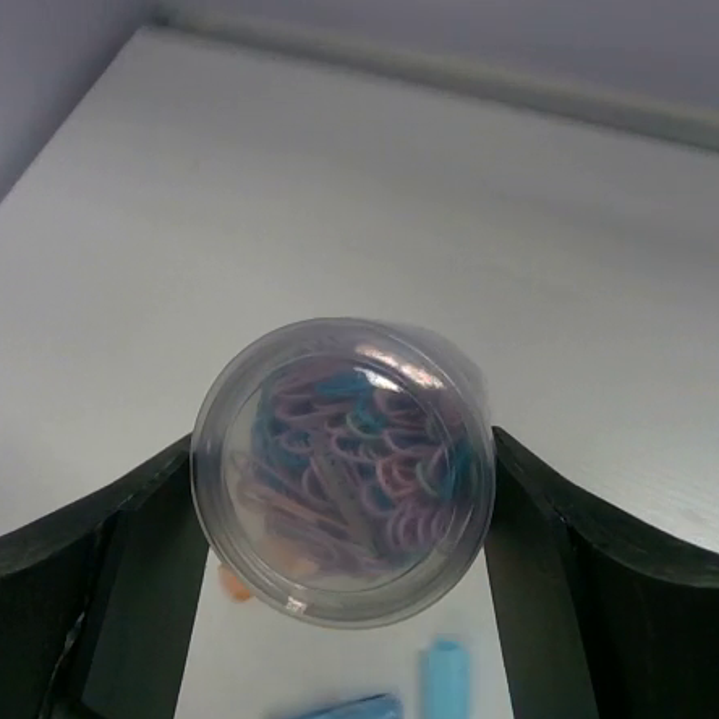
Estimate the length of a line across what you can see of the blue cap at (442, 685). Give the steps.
Real size ≈ 2.6 cm
Opposite edges: (420, 685), (470, 685)
Apparent size = 470 - 420 = 50 px
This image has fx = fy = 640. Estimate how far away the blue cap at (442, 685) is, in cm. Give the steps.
Depth = focal length × real size / apparent size = 640 × 2.6 / 50 = 33.3 cm
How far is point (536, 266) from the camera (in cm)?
43.2
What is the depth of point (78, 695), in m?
0.077
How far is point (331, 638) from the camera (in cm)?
36.6
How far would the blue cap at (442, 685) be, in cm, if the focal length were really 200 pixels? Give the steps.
Depth = focal length × real size / apparent size = 200 × 2.6 / 50 = 10.4 cm
